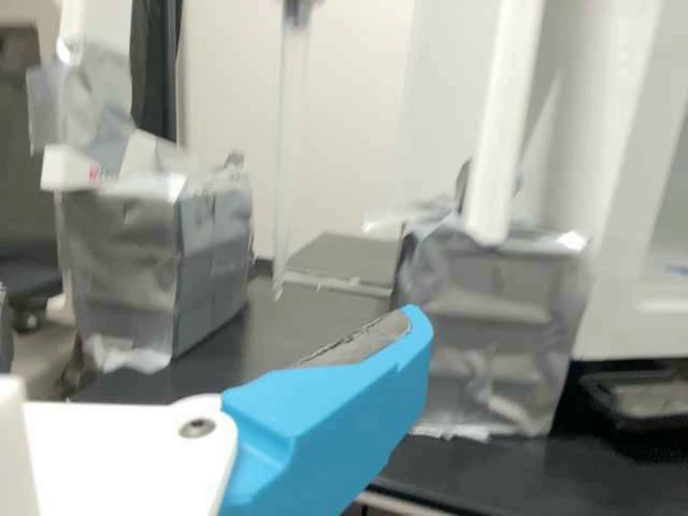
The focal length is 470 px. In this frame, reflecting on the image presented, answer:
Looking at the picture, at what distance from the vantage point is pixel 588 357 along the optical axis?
281 mm

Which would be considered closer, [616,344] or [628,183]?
[628,183]

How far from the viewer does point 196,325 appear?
340mm

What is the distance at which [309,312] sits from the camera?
42.7 centimetres

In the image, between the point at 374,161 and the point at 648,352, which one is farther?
the point at 374,161

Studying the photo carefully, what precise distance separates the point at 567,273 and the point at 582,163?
73 millimetres

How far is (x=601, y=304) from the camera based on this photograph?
0.903ft

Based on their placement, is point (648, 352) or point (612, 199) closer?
point (612, 199)

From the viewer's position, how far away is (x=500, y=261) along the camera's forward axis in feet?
0.807

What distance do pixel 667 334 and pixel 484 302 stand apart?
132 millimetres

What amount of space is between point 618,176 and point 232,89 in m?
0.997

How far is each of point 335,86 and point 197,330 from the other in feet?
2.709

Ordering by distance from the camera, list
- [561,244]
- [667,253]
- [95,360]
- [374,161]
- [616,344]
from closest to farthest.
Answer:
[561,244] < [616,344] < [95,360] < [667,253] < [374,161]

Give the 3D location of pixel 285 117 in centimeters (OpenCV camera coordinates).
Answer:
(-3.5, -7.9, 26.3)

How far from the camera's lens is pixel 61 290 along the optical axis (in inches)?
15.31

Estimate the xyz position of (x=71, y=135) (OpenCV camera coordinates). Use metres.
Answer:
(-0.171, -0.075, 0.292)

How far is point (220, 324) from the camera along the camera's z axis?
1.233 feet

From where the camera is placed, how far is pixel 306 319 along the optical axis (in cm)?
41.1

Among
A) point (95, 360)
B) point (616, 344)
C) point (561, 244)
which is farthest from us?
point (95, 360)

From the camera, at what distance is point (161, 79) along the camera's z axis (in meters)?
1.091

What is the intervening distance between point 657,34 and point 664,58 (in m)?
0.013

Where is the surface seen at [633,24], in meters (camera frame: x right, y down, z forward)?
(0.145, -0.119, 0.241)

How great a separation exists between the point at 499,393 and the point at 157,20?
112.8 centimetres
